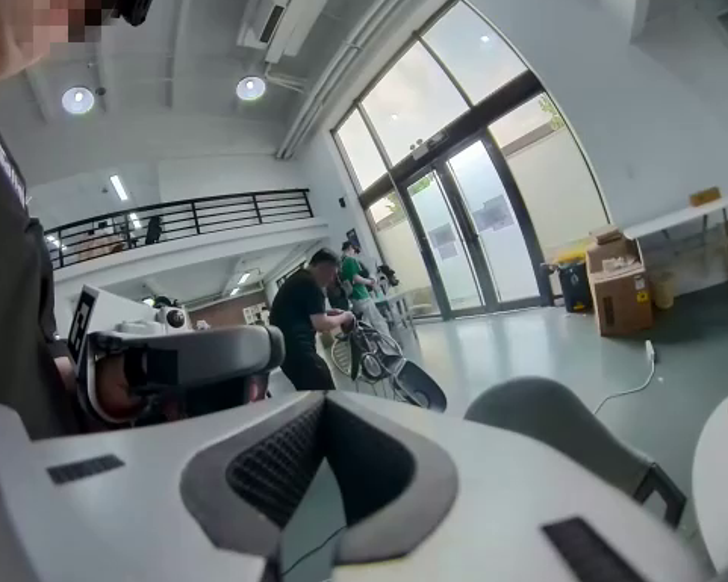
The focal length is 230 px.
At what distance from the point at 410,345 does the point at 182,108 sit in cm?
615.4

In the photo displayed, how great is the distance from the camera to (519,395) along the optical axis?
469 millimetres

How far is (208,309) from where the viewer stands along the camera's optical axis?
21.643 ft

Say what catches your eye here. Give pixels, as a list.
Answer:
- chair (569, 443)

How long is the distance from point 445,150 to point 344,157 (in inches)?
87.97

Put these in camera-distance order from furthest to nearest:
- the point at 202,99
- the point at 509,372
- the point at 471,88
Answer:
the point at 202,99
the point at 471,88
the point at 509,372

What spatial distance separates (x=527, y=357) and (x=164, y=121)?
22.737 ft

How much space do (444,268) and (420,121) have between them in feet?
7.78

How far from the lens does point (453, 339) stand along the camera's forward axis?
2.92 metres

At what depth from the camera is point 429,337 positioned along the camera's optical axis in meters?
3.27

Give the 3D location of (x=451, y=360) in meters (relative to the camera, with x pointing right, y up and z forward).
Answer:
(0.946, -0.740, 2.393)

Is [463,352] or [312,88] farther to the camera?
[312,88]

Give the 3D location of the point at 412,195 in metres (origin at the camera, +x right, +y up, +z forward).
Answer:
(0.833, 1.566, 3.641)

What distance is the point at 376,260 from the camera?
13.180ft

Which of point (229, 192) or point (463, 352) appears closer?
point (463, 352)

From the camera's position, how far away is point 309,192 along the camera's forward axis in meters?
4.97

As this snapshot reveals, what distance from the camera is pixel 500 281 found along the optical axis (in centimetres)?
306.3

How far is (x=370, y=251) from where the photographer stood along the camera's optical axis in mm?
4198
